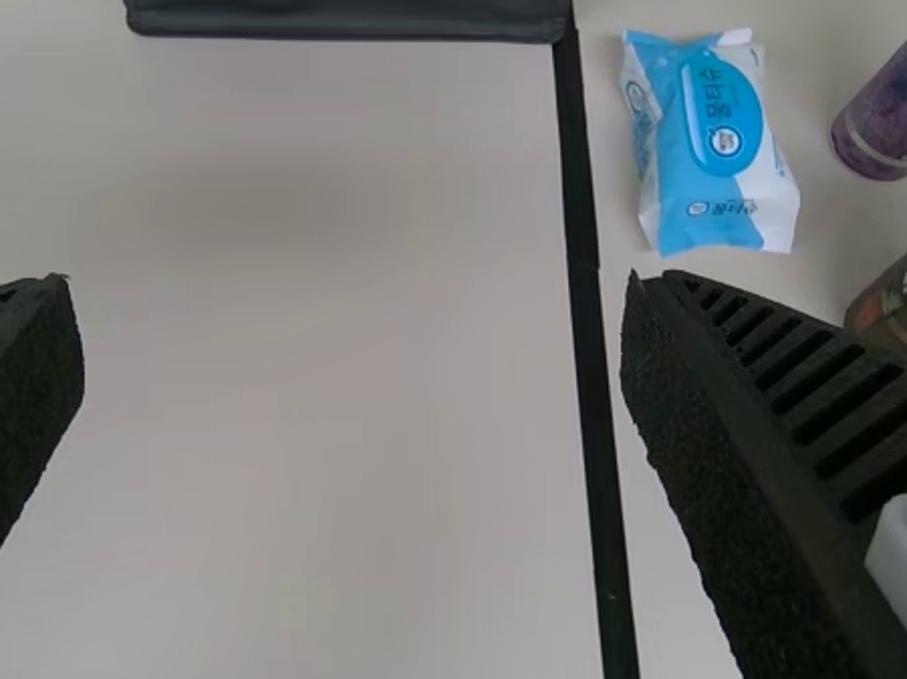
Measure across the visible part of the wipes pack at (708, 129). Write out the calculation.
True span ≈ 12.5 cm
Edge pixels: (696, 41), (725, 245)
Span in pixels = √((725 - 696)² + (245 - 41)²) = 206 px
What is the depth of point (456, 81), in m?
0.527
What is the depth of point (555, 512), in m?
0.414
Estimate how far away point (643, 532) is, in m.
0.411
